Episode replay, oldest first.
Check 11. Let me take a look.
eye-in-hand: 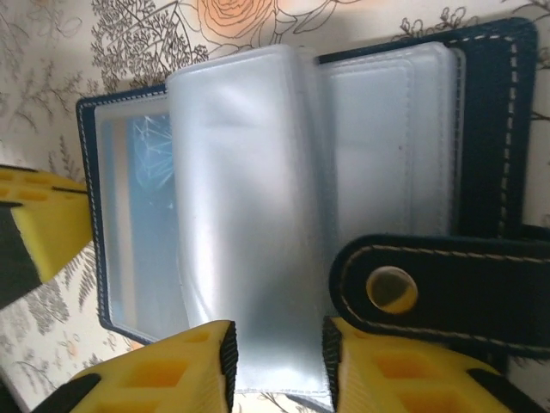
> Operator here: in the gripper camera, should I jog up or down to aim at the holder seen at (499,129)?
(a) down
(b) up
(b)
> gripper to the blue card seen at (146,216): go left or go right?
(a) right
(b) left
(b)
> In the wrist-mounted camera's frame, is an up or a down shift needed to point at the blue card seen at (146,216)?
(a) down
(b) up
(b)
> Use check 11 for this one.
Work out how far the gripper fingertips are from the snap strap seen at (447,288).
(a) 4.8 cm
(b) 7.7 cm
(a)
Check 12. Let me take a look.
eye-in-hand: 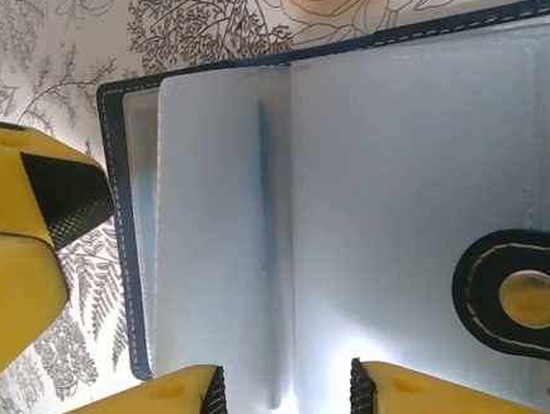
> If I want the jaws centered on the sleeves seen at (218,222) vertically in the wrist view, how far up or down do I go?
1.5 cm up
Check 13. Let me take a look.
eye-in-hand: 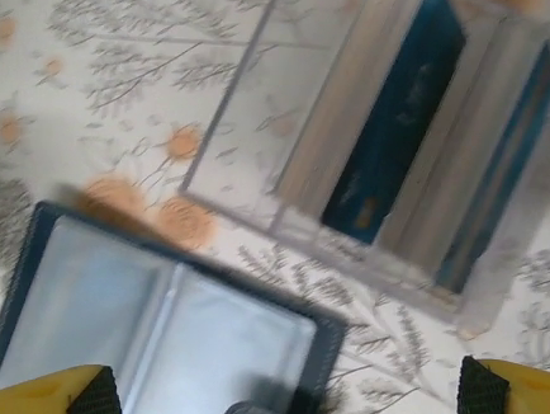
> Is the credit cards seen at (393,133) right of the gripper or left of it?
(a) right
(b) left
(a)
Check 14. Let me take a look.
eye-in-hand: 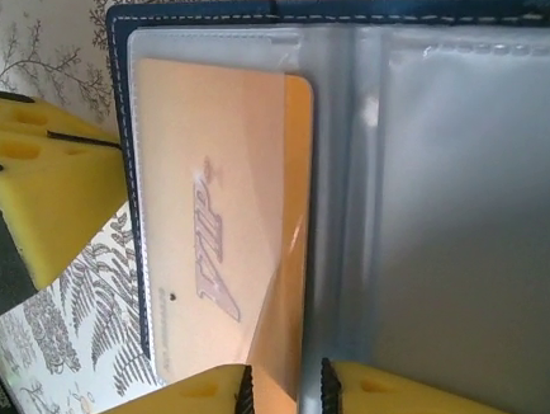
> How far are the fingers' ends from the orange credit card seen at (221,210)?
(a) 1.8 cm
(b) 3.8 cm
(b)
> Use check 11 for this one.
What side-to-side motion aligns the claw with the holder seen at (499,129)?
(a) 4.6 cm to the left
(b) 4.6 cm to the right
(b)
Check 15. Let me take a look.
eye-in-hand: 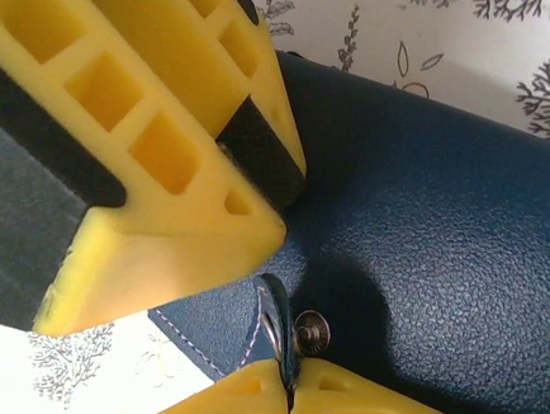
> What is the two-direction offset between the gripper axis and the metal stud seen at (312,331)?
0.5 cm to the right, then 0.6 cm up
